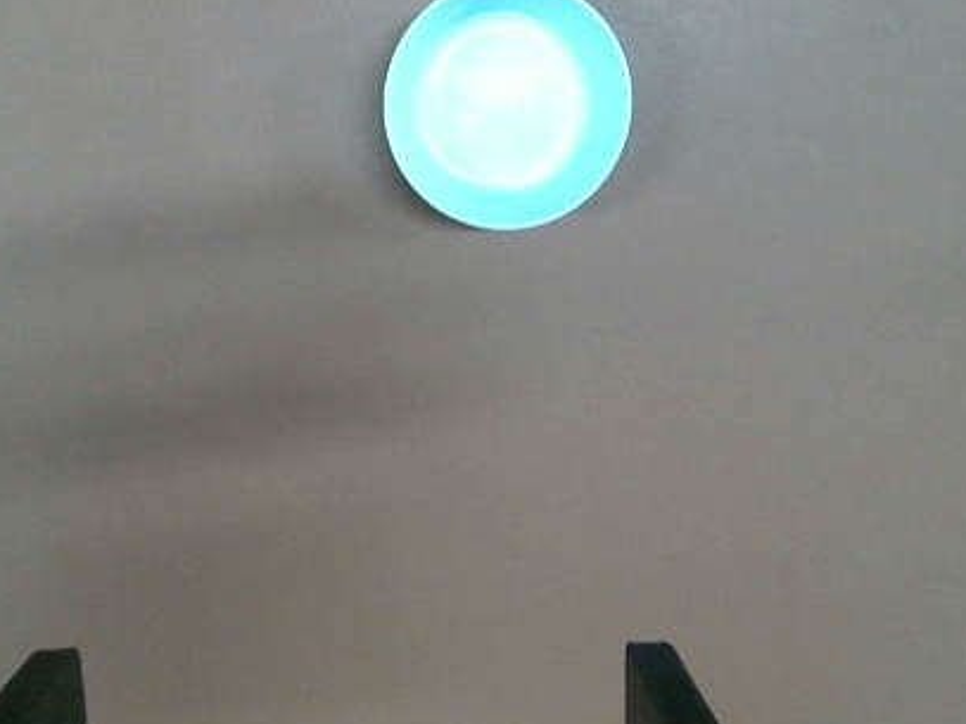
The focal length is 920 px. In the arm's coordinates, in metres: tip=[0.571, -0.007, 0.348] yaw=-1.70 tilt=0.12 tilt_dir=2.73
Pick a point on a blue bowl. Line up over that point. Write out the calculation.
Blue bowl: pixel (509, 86)
Where the gripper would land: (411, 289)
Error right in the image: about 0.052 m
Error up in the image: about 0.108 m
Image right, in the arm's axes = (cos(yaw), sin(yaw)) = (cos(-1.70), sin(-1.70)) = (-0.129, -0.992)
Image up, in the arm's axes = (-sin(yaw), cos(yaw)) = (0.992, -0.129)
Move = error right * image right + error up * image up = 0.052 * (-0.129, -0.992) + 0.108 * (0.992, -0.129) = (0.100, -0.066) m
New position = tip + move = (0.571, -0.007) + (0.100, -0.066) = (0.671, -0.073) m
Distance to move = sqrt(0.100^2 + (-0.066)^2) = 0.120 m
Lined up before moving (within 0.02 m)? 0.120 >= 0.02, so no
